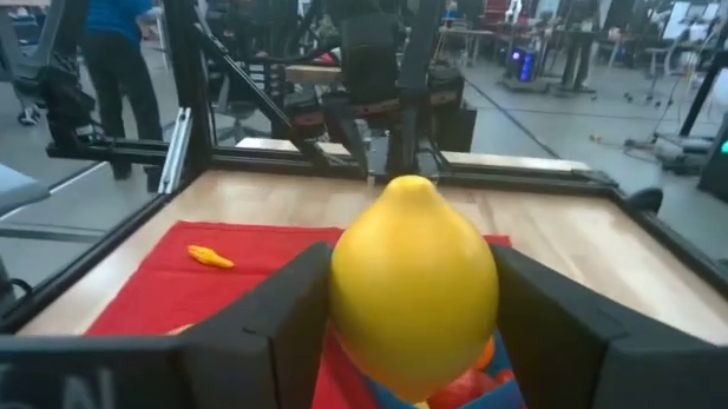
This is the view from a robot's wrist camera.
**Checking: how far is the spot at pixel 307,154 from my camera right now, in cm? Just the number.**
67.7

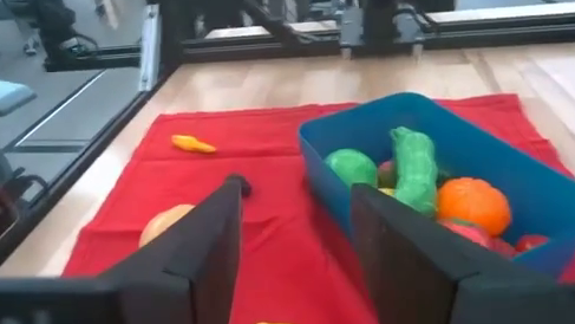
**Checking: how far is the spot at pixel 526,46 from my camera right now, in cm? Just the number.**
58.5

